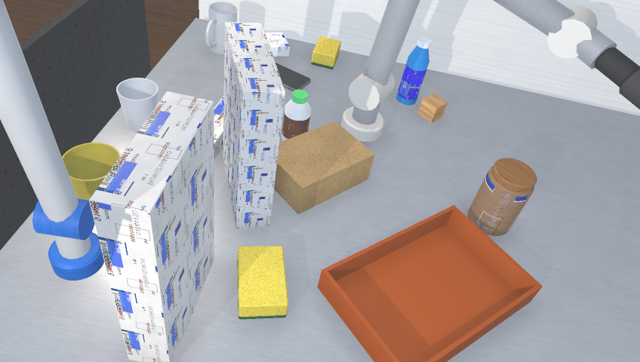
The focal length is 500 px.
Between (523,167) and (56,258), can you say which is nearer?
(56,258)

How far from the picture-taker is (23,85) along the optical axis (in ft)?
1.61

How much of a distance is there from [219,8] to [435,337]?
2.967 feet

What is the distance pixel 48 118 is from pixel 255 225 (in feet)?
1.77

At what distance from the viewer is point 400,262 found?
82.7 cm

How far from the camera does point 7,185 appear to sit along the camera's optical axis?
951 millimetres

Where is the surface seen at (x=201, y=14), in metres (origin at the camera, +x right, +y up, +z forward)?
(-0.331, 0.466, 1.389)

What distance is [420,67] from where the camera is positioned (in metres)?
1.11

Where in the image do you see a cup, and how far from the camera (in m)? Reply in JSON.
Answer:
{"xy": [137, 107], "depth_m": 0.915}

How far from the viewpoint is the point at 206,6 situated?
1370mm

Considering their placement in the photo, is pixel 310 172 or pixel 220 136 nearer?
pixel 310 172

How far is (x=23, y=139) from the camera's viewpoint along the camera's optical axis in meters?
0.53

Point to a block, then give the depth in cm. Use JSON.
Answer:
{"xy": [432, 108], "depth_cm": 112.0}

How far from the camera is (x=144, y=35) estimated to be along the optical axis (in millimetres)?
1392

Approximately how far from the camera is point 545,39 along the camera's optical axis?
50.03 inches

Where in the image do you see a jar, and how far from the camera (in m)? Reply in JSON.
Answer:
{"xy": [502, 196], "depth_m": 0.838}

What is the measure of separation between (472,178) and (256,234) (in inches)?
18.53

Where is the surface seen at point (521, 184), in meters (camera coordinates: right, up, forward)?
(0.334, -0.006, 0.822)

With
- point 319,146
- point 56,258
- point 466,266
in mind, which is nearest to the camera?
point 56,258

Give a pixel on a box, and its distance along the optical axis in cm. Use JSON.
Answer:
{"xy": [160, 225], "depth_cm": 47.6}

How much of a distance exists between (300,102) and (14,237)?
526 mm
